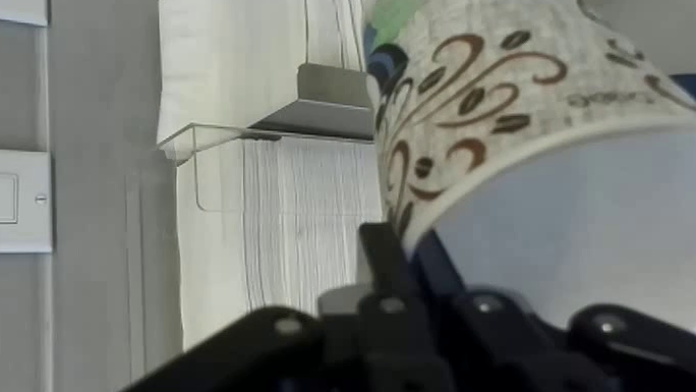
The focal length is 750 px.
Prompt: Distance of the surface at (259, 262) from the lens?
Response: Depth: 46.2 cm.

Prompt: Distance of the surface at (525, 231) from the lens?
Response: Depth: 20.3 cm.

Prompt: Distance of the cup at pixel (506, 72) from the lens?
Response: Depth: 16.1 cm.

Prompt: Distance of the surface at (577, 275) from the lens?
Response: Depth: 20.0 cm.

Prompt: Distance of the surface at (163, 349) from the lens?
Response: Depth: 53.6 cm.

Prompt: Distance of the surface at (163, 56) from the lens?
Response: Depth: 56.4 cm.

Prompt: Am I right that the surface at (445, 379) is closer to the camera than the surface at (245, 303), or not?
Response: yes

